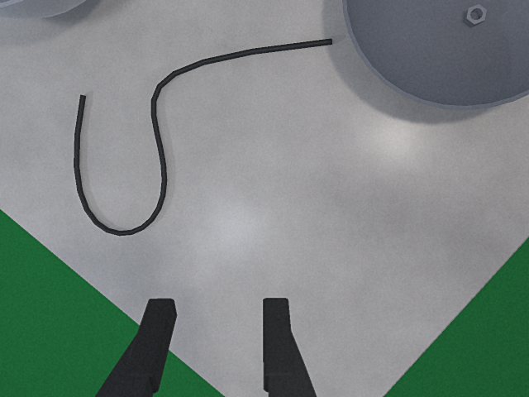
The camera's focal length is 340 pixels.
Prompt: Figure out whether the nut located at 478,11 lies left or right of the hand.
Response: Right

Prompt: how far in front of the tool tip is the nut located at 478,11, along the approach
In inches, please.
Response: 8.7 inches

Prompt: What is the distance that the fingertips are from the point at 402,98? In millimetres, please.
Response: 243 millimetres

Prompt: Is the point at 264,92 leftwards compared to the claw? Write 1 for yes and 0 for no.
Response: 0

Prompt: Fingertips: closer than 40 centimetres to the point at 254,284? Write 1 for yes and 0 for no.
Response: 1

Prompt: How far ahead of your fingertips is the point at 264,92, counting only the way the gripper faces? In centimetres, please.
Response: 22.8 centimetres

